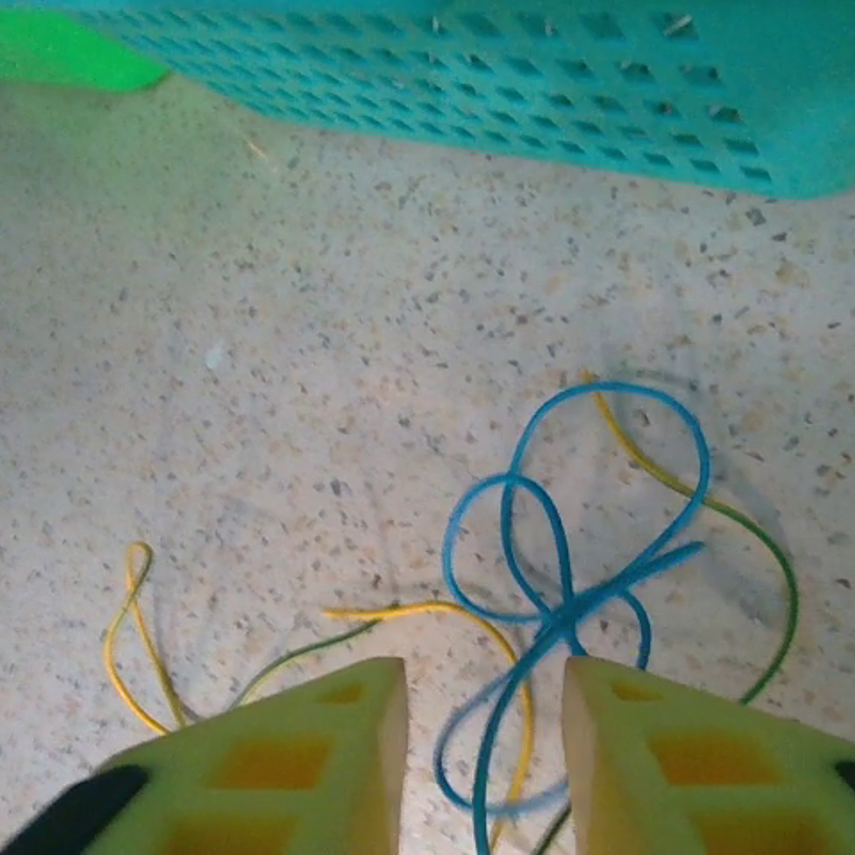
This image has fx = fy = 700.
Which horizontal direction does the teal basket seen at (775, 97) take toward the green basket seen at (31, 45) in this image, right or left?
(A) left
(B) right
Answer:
A
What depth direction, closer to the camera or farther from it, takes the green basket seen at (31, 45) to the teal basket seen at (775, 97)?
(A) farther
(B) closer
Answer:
B
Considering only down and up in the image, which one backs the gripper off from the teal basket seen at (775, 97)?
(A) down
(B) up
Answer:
A
